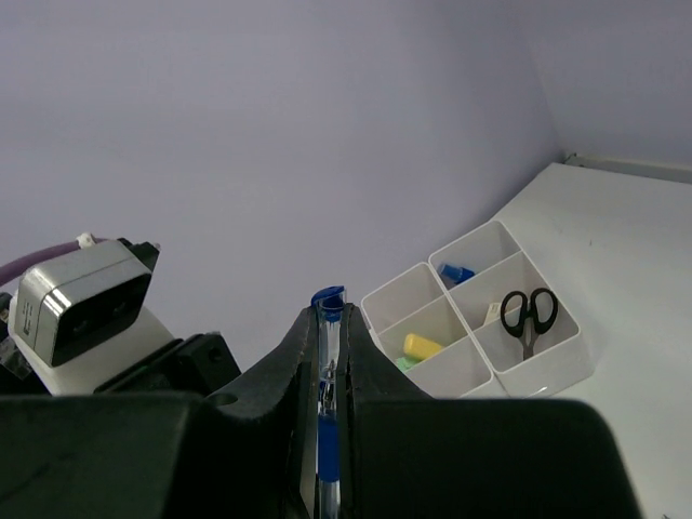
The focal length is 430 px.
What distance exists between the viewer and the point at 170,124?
51.1cm

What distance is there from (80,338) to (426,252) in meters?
0.603

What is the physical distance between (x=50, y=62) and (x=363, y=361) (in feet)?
1.714

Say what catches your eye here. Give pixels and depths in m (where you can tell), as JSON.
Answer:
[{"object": "green eraser", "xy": [403, 364]}, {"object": "white organiser", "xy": [482, 373], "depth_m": 0.458}, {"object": "blue-labelled tube", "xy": [329, 443]}, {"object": "yellow eraser", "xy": [422, 346], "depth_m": 0.463}]

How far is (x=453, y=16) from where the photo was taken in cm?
60.9

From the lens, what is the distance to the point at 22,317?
16.6cm

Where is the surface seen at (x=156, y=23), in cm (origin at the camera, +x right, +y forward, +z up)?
(-21.4, 47.0, 26.7)

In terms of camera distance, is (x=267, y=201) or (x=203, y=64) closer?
(x=203, y=64)

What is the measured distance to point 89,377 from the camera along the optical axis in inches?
7.22

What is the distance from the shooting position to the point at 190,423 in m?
0.033

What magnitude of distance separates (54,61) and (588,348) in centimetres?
64.7

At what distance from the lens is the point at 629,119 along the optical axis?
0.610 m

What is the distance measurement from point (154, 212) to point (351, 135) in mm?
285

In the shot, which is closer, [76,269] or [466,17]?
[76,269]

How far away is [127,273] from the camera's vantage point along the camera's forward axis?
0.176 meters

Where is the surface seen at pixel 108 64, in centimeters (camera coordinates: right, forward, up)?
(-26.3, 46.4, 21.8)

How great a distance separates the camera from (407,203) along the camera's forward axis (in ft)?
2.227

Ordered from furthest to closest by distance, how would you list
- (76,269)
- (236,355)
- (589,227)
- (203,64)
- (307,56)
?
(236,355), (589,227), (307,56), (203,64), (76,269)
